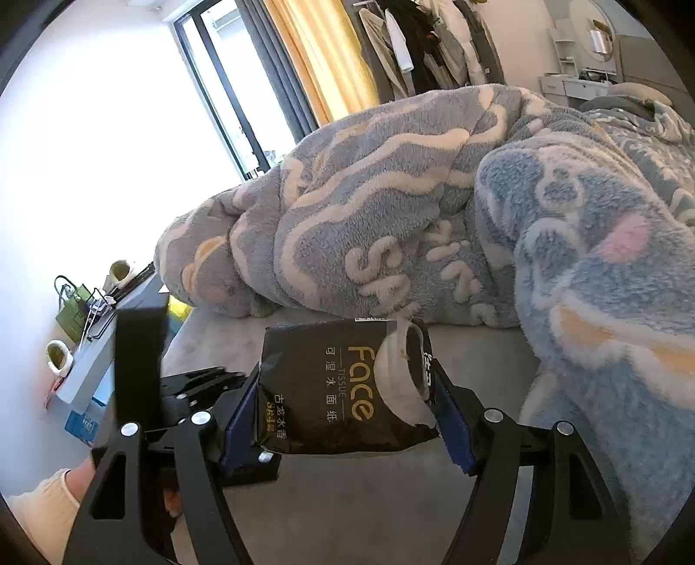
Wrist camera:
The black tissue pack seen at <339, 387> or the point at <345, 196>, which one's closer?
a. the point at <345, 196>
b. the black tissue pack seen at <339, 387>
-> b.
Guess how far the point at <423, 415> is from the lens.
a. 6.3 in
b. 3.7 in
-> b.
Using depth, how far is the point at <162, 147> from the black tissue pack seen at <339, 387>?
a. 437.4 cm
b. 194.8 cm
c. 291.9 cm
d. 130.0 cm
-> b.
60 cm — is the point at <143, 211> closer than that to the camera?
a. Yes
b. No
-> b.
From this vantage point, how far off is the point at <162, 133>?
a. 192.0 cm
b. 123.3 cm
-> b.
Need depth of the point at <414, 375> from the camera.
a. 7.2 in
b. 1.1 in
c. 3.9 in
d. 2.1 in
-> c.
